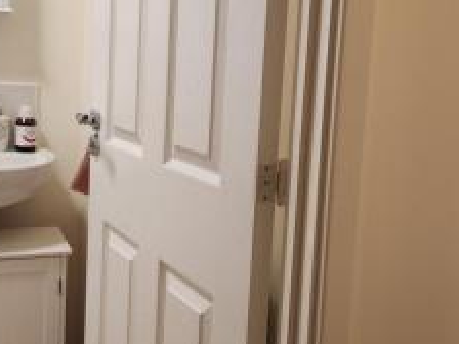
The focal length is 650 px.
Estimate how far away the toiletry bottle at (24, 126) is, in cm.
217.4
